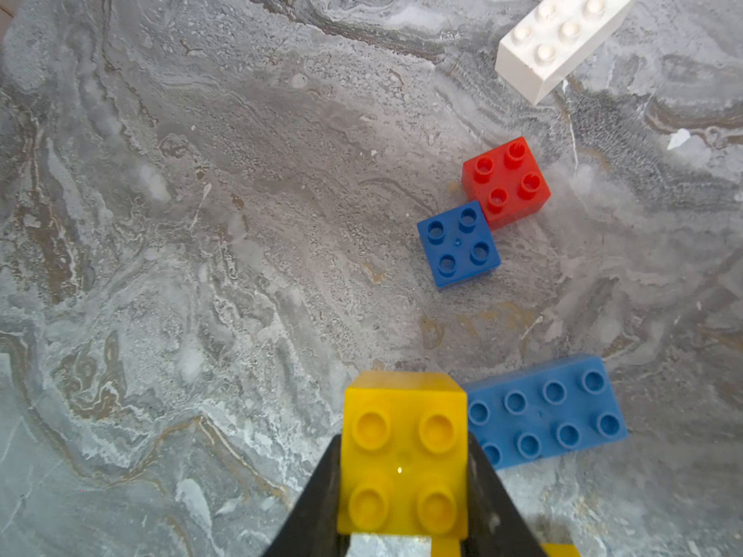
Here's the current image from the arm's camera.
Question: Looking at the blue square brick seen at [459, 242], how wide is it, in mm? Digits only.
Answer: 33

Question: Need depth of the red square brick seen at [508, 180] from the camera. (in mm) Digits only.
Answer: 152

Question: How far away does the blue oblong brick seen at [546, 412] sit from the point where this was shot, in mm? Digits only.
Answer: 134

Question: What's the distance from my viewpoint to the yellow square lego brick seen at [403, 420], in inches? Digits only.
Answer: 3.1

